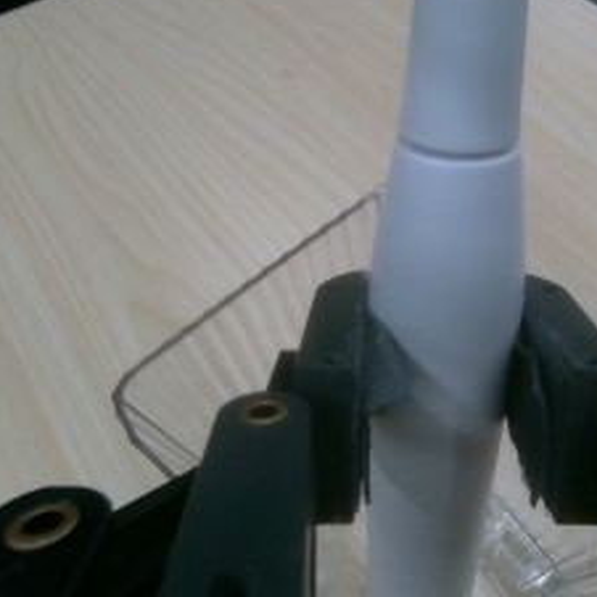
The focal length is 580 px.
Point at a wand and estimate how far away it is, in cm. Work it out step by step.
Location: (445, 291)
Edge pixels: (371, 278), (524, 281)
Apparent span = √((524 − 371)² + (281 − 278)²) = 153 px
Actual span ≈ 2.3 cm
Depth = focal length × actual span ÷ apparent span = 580 × 2.3 ÷ 153 = 8.7 cm
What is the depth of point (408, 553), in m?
0.11
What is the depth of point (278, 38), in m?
0.38
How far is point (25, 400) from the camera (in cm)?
24.7
